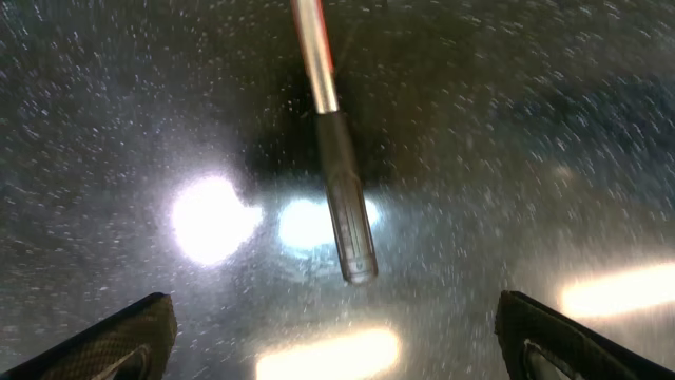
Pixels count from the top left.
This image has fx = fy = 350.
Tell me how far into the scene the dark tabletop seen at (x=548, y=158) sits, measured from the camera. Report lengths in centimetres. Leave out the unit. 16.8
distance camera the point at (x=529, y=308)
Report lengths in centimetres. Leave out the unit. 8.4
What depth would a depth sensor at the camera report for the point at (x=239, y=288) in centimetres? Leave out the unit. 17.4
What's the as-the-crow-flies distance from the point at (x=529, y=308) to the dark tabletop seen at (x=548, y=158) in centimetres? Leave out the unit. 11.1
